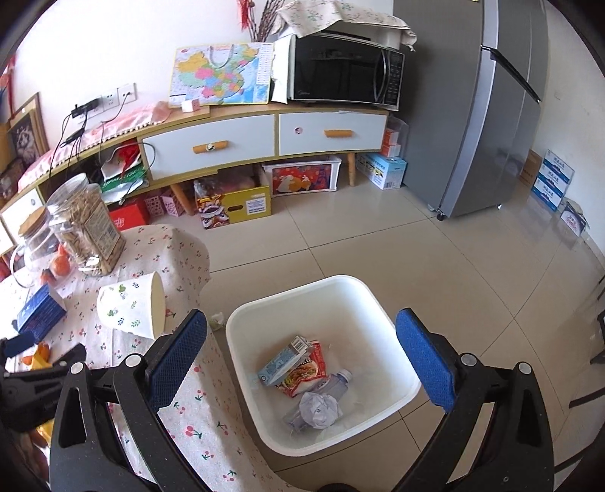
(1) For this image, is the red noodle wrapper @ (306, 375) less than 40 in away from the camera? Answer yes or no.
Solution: yes
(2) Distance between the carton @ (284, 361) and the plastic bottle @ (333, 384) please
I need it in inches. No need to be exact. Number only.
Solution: 5
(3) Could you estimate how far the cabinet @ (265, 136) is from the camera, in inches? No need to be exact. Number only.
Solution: 30
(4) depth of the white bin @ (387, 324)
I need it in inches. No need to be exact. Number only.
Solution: 12
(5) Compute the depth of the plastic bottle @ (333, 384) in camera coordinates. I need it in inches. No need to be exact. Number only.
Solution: 17
